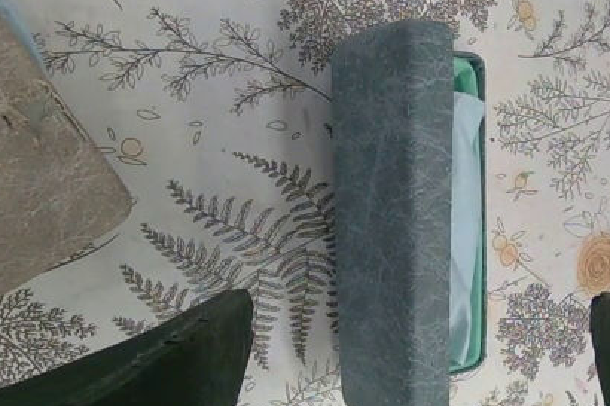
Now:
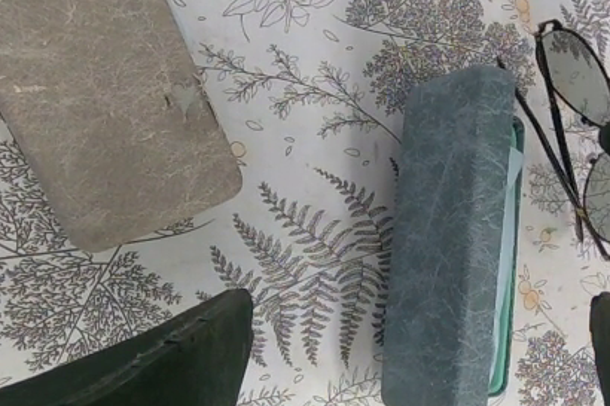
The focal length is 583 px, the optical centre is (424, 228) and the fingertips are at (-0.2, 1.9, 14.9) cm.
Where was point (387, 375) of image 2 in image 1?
[345, 376]
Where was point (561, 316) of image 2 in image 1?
[544, 265]
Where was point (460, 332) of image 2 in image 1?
[410, 350]
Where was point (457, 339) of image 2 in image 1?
[407, 358]
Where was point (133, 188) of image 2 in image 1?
out of view
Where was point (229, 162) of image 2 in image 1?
[108, 182]
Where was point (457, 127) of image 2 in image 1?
[386, 102]
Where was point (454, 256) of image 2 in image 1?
[395, 261]
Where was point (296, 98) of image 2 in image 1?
[197, 72]
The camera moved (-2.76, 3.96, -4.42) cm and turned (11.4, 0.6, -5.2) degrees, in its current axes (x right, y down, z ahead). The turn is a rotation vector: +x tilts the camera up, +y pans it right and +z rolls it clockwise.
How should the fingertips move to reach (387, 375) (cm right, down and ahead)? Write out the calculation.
Same point in image 1: (345, 376)
Lens distortion: small
With the camera's turn undone = (345, 376) rotated by (-11.4, -0.6, 5.2) degrees = (313, 499)
Disparity in y = 499 − 375 = 124 px
Pixels from centre = 499 − 228 = 271 px
Depth = (focal length × move down − pixels from centre × move ahead) / disparity = (583 × 3.96 − 271 × (-4.42)) / 124 = (2308.68 − (-1197.82)) / 124 = 3506.5 / 124 = 28.3 cm
Right of the camera = (x − centre x) × depth / focal length = (387 − 424) × 28.3 / 583 = -1.8 cm
Down from the camera = (y − centre y) × depth / focal length = (375 − 228) × 28.3 / 583 = 7.1 cm
From the fingertips = (right, down, depth) − fingertips = (-1.8, 7.1, 28.3) − (-0.2, 1.9, 14.9) = (-1.6, 5.2, 13.4) cm
Would closing now pinch that exact spot? no
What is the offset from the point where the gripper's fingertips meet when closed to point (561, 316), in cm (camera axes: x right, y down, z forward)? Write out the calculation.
Same point in image 1: (544, 265)
Lens distortion: small
With the camera's turn undone = (544, 265) rotated by (-11.4, -0.6, 5.2) degrees = (532, 395)
Disparity in y = 395 − 316 = 79 px
Pixels from centre = 395 − 228 = 167 px
Depth = (focal length × move down − pixels from centre × move ahead) / disparity = (583 × 3.96 − 167 × (-4.42)) / 79 = (2308.68 − (-738.14)) / 79 = 3046.82 / 79 = 38.6 cm
Right of the camera = (x − centre x) × depth / focal length = (561 − 424) × 38.6 / 583 = 9.1 cm
Down from the camera = (y − centre y) × depth / focal length = (316 − 228) × 38.6 / 583 = 5.8 cm
From the fingertips = (right, down, depth) − fingertips = (9.1, 5.8, 38.6) − (-0.2, 1.9, 14.9) = (9.3, 3.9, 23.7) cm
Would closing now pinch that exact spot? no
